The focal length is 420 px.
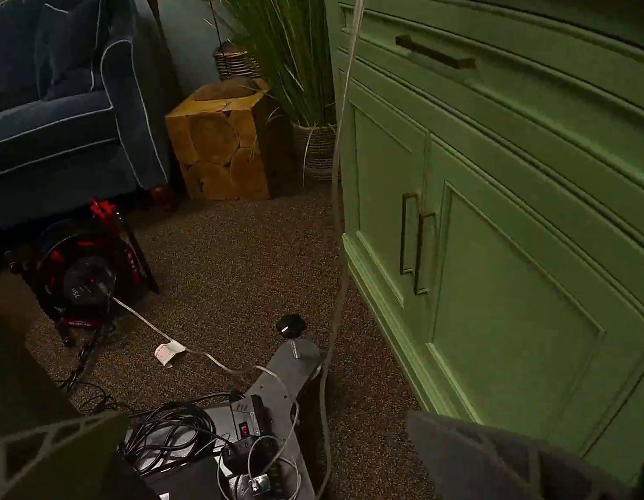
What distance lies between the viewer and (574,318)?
1.334ft

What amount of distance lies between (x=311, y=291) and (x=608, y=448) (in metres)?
0.865

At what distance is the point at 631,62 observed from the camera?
0.278 meters

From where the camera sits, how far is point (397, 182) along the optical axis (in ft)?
2.531

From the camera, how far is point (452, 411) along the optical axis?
2.428 feet

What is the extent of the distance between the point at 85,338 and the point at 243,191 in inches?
32.25

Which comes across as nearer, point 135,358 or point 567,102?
point 567,102

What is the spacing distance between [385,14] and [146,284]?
3.273ft

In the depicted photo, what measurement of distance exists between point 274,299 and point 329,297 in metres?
0.156

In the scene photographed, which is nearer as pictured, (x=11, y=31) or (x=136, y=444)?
(x=136, y=444)

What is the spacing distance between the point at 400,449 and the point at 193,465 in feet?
1.343

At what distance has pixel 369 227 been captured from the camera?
1.015 m

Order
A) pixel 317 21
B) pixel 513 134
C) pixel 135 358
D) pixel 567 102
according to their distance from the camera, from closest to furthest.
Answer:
pixel 567 102, pixel 513 134, pixel 135 358, pixel 317 21

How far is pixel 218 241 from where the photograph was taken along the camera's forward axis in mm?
1425

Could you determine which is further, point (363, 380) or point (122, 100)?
point (122, 100)

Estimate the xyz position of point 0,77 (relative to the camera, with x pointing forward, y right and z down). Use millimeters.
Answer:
(1561, -1370, -789)

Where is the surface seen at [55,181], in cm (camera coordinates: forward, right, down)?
(140.3, -96.9, -27.3)

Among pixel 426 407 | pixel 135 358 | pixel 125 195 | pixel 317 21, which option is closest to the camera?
pixel 426 407

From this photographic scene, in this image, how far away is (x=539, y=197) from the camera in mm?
420

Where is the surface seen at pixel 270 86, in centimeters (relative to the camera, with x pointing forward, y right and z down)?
(152.5, -17.8, -59.7)

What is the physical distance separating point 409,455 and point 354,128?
690 mm

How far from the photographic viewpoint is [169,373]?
968 mm

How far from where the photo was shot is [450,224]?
62.5cm
